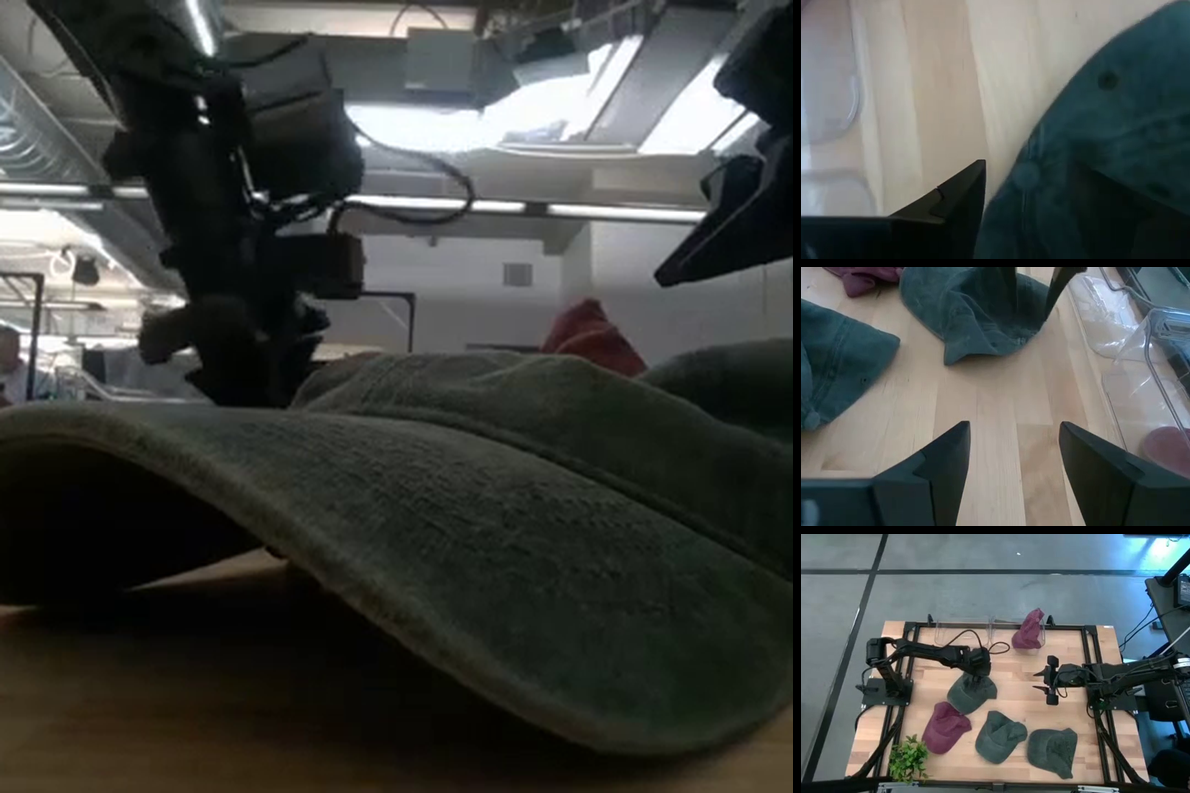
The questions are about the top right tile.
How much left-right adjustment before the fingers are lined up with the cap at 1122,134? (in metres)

0.048 m to the right

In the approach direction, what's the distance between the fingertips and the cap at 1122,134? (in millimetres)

Approximately 15 mm

